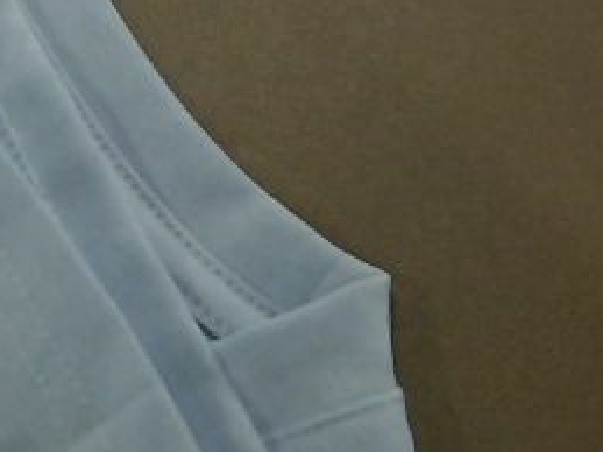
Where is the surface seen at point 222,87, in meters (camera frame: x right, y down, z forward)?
(-0.015, -0.026, 0.201)

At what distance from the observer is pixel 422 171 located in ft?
0.631

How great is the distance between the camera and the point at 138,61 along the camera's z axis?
0.667ft

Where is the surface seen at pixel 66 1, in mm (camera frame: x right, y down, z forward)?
(-47, -45, 209)

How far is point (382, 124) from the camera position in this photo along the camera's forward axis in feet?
0.642

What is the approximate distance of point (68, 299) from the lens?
18.3 cm

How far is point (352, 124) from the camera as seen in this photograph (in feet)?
0.644

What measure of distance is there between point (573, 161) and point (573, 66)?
0.72 inches

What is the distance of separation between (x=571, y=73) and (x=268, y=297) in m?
0.067

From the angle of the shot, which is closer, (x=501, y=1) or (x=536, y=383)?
(x=536, y=383)

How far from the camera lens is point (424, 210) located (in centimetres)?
19.0

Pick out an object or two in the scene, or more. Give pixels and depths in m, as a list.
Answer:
- neckline (115,140): 0.198 m

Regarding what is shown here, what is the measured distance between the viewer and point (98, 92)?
0.202 metres

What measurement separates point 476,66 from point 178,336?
72mm

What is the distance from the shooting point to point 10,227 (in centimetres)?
18.9
